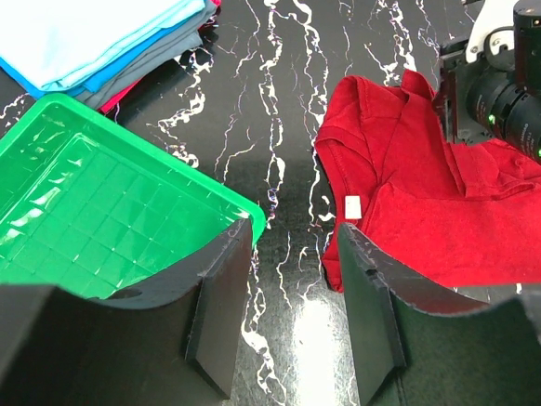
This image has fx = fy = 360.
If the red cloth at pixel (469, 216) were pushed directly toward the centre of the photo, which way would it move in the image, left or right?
left
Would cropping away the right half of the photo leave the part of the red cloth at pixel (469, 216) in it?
no
